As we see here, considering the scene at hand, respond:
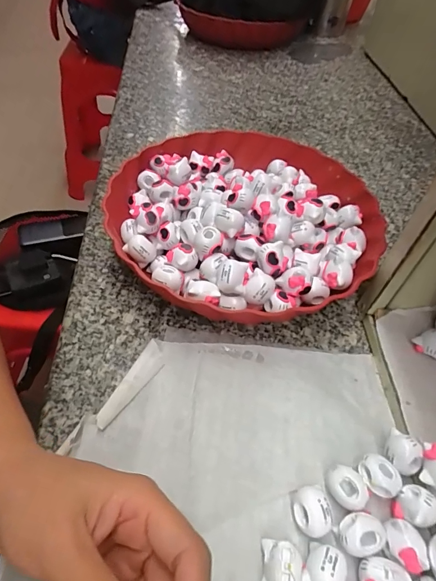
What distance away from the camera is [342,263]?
305mm

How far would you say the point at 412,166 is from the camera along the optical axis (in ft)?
1.624

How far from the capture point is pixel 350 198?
0.382 m

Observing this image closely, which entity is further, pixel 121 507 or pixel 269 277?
pixel 269 277

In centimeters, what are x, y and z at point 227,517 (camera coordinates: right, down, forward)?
(0.5, 13.4, 22.4)

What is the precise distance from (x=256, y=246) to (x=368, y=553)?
208 millimetres

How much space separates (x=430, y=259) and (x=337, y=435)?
0.135 meters

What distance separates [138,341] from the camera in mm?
299

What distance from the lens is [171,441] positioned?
25.0cm

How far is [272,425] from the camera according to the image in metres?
0.262

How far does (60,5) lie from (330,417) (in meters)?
1.565

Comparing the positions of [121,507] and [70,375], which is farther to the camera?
[70,375]

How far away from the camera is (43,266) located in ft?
2.051

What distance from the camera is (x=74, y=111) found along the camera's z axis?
5.076 ft

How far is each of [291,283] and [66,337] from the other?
0.591 ft

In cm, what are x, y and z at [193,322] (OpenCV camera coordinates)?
(-2.0, 2.7, 31.4)

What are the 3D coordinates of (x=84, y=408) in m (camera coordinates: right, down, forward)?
(-0.093, 0.083, 0.260)

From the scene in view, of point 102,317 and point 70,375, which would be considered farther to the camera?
point 102,317

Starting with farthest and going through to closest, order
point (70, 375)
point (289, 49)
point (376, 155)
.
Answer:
point (289, 49)
point (376, 155)
point (70, 375)

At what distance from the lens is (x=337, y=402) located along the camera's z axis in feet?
0.907

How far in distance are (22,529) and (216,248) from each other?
0.219 meters

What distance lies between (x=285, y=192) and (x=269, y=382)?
0.571 feet

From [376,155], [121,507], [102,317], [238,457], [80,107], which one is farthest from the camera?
[80,107]
